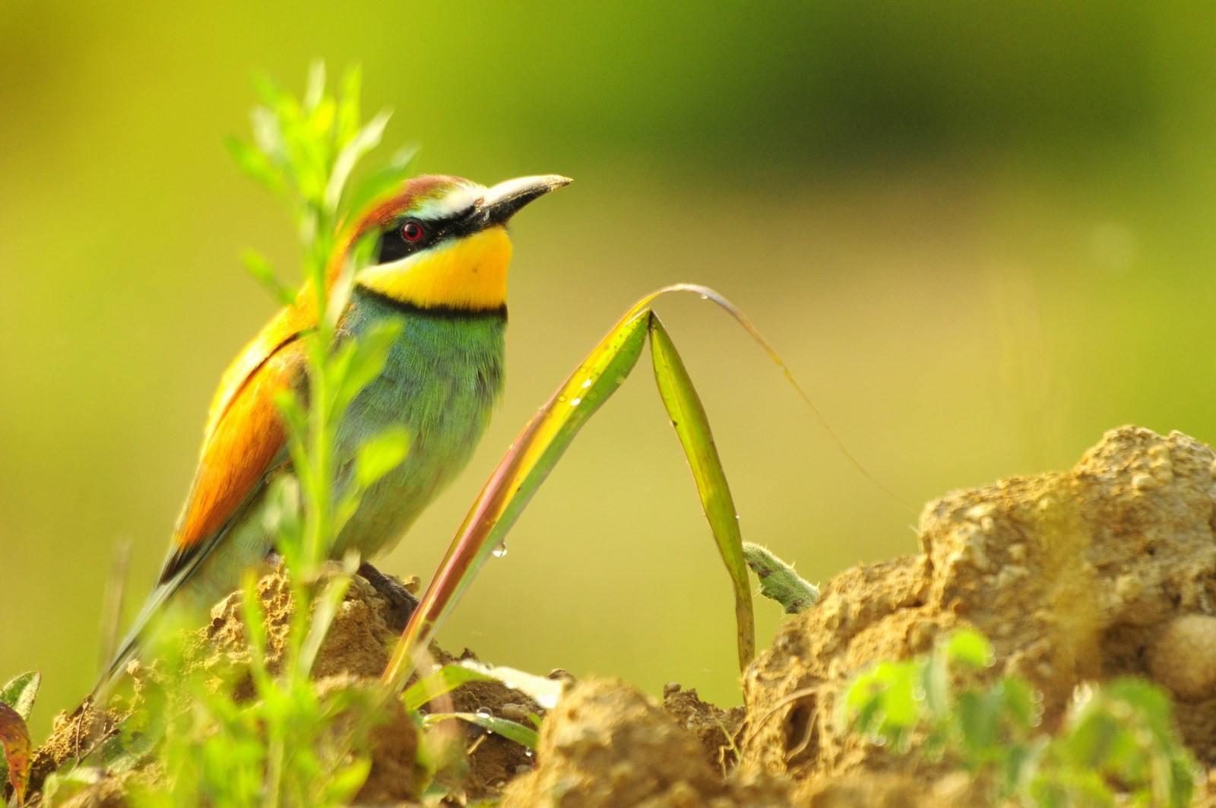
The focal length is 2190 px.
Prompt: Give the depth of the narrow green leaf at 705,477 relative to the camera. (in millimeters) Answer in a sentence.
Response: The estimated depth of the narrow green leaf at 705,477 from the camera is 559 mm.

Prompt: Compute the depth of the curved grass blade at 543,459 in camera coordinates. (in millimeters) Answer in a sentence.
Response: The distance from the camera to the curved grass blade at 543,459 is 547 mm.

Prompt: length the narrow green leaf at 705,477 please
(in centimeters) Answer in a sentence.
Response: The object referred to as the narrow green leaf at 705,477 is roughly 9.1 cm long.

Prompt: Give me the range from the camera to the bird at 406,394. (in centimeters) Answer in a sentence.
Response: The bird at 406,394 is at a depth of 74.7 cm.

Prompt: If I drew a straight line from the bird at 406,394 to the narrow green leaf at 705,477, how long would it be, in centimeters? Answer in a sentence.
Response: The straight-line distance between the bird at 406,394 and the narrow green leaf at 705,477 is 21.1 cm.

